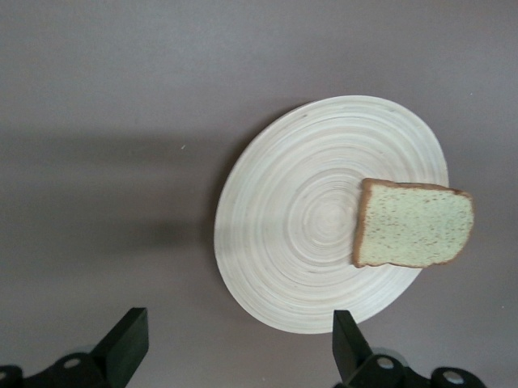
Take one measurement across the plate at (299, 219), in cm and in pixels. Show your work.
Physical size ≈ 29.3 cm
Edge pixels: (288, 331), (364, 96)
Size in the image = √((364 − 288)² + (331 − 96)²) = 247 px
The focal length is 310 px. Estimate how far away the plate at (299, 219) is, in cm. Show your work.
Depth = focal length × physical size ÷ size in the image = 310 × 29.3 ÷ 247 = 36.8 cm
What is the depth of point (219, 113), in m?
0.326
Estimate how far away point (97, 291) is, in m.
0.347
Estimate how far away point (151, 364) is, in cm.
39.7
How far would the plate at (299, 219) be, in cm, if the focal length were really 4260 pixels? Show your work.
Depth = focal length × physical size ÷ size in the image = 4260 × 29.3 ÷ 247 = 505.3 cm
